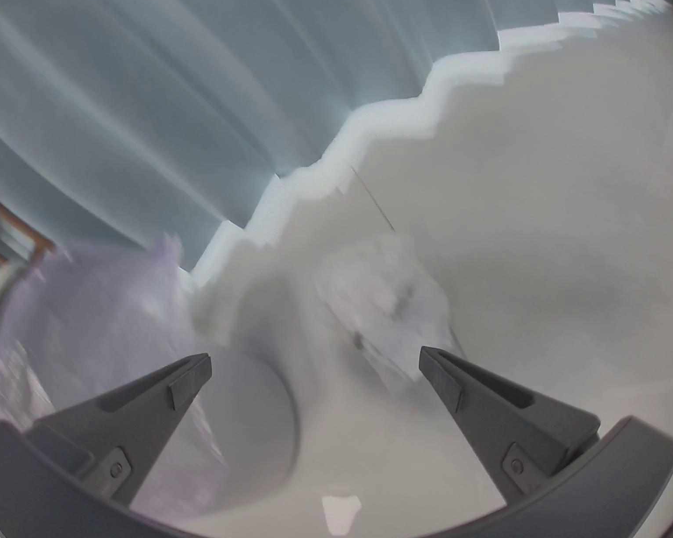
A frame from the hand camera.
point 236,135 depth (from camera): 12.8 inches
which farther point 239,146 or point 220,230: point 220,230
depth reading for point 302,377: 9.2 inches
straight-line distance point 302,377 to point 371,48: 18.3 inches
